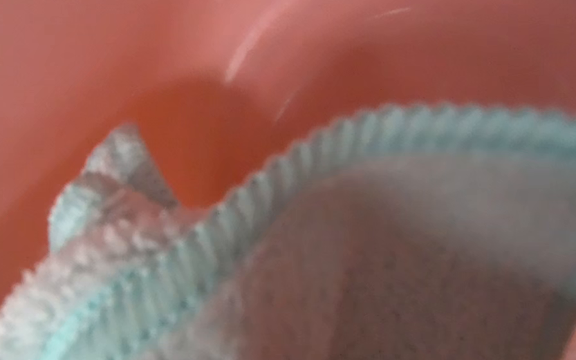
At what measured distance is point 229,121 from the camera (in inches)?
5.49

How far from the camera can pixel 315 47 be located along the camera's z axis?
0.14m

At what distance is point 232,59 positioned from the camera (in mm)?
135

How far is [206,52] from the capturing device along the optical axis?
0.13 meters

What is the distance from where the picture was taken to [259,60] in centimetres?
13.7

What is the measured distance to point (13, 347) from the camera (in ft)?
0.19
